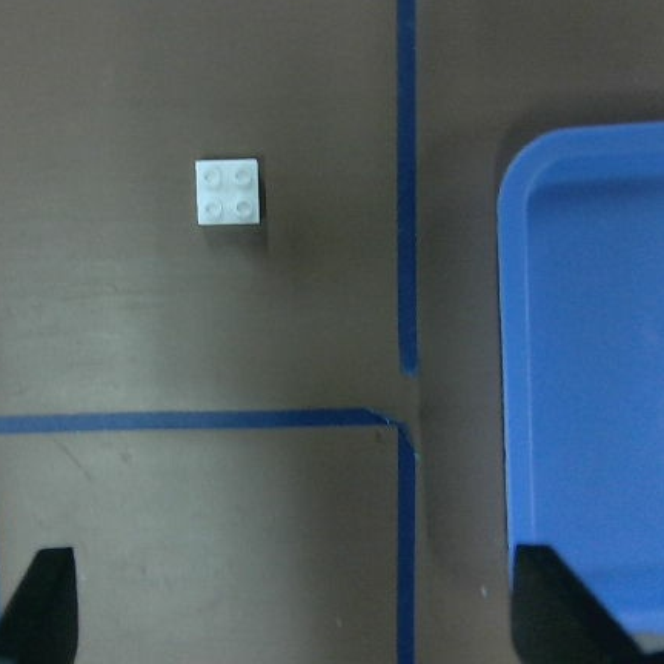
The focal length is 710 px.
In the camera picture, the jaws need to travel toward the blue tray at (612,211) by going up.
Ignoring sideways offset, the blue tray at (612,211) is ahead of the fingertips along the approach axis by 23.6 cm.
